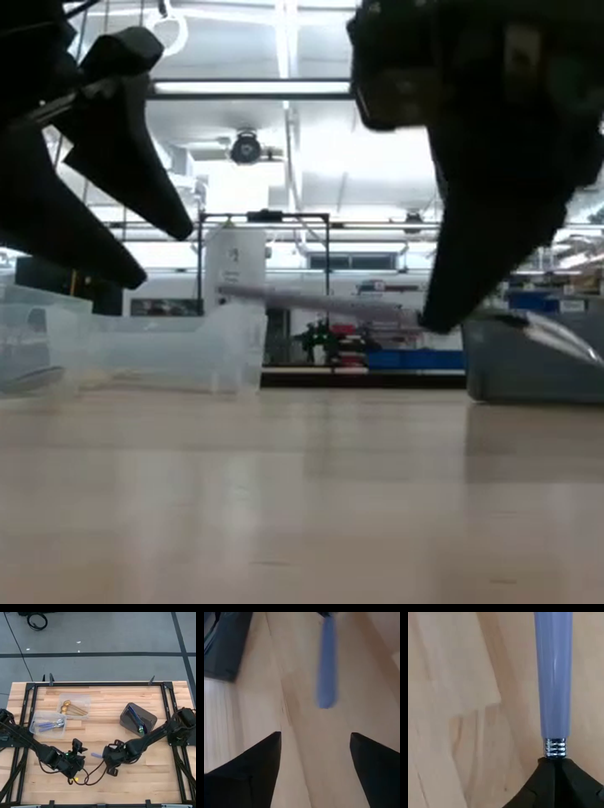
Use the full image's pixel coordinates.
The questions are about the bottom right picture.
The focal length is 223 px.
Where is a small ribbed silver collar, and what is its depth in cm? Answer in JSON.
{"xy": [556, 747], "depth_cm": 10.6}
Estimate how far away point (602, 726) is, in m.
0.15
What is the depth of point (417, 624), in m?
0.17
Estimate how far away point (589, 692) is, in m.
0.15
